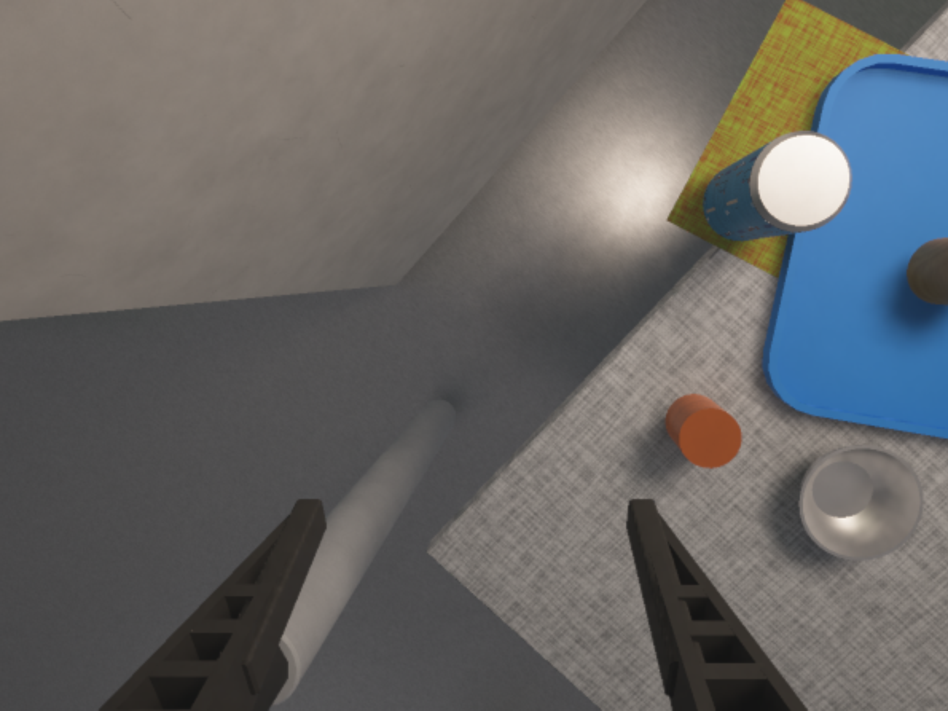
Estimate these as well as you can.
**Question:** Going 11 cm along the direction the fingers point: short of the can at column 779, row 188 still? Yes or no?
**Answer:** Yes.

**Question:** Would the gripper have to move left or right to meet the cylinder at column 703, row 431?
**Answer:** right

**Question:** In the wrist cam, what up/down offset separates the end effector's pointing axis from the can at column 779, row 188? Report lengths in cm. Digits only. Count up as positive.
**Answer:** +1.6

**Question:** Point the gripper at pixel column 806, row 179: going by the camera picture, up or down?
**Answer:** up

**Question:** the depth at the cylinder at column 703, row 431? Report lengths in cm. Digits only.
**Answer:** 46.2

